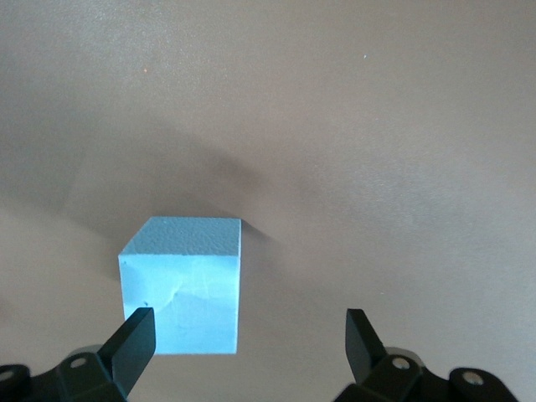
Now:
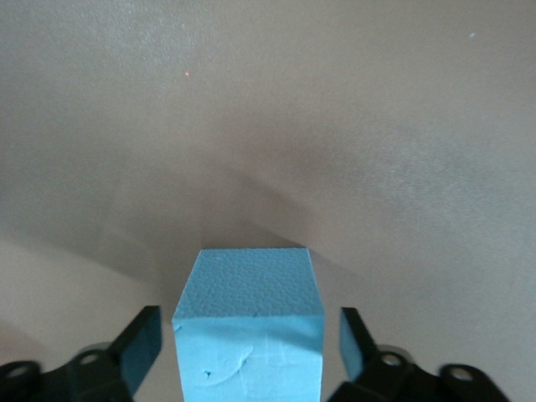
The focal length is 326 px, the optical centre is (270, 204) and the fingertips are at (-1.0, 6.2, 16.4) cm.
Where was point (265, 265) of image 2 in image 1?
[202, 227]
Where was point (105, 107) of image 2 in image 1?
[76, 92]
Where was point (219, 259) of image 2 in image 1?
[165, 222]
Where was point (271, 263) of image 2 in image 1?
[207, 226]
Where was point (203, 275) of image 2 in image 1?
[149, 231]
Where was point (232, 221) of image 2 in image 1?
[178, 193]
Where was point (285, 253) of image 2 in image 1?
[220, 220]
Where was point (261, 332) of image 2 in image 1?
[189, 269]
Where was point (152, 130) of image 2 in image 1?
[114, 113]
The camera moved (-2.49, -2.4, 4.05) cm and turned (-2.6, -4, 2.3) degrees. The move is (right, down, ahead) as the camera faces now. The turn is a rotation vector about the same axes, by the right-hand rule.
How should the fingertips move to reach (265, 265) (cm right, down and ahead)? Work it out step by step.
In image 1: (202, 227)
Lens distortion: small
Without the rotation = (202, 227) rotated by (2.6, 4, -2.3) degrees = (226, 214)
Parallax in y = 214 - 265 = -51 px
Pixels from centre = 214 - 204 = 10 px
Depth = (focal length * move down - pixels from centre * move ahead) / parallax = (326 * (-2.4) - 10 * 4.05) / (-51) = (-782.4 - 40.5) / (-51) = -822.9 / (-51) = 16.1 cm
Right of the camera = (x - centre x) * depth / focal length = (265 - 270) * 16.1 / 326 = -0.2 cm
Down from the camera = (y - centre y) * depth / focal length = (265 - 204) * 16.1 / 326 = 3.0 cm
Offset = (right, down, depth) - fingertips = (-0.2, 3.0, 16.1) - (-1.0, 6.2, 16.4) = (0.8, -3.2, -0.3) cm
Is that point where the fingertips would close? no
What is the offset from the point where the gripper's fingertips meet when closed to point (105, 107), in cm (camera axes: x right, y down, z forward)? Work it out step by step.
In image 1: (76, 92)
Lens distortion: small
Without the rotation = (76, 92) rotated by (2.6, 4, -2.3) degrees = (98, 87)
Parallax in y = 87 - 107 = -20 px
Pixels from centre = 87 - 204 = -117 px
Depth = (focal length * move down - pixels from centre * move ahead) / parallax = (326 * (-2.4) - (-117) * 4.05) / (-20) = (-782.4 - (-473.85)) / (-20) = -308.55 / (-20) = 15.4 cm
Right of the camera = (x - centre x) * depth / focal length = (105 - 270) * 15.4 / 326 = -7.8 cm
Down from the camera = (y - centre y) * depth / focal length = (107 - 204) * 15.4 / 326 = -4.6 cm
Offset = (right, down, depth) - fingertips = (-7.8, -4.6, 15.4) - (-1.0, 6.2, 16.4) = (-6.8, -10.8, -1.0) cm
Is that point where the fingertips would close? no
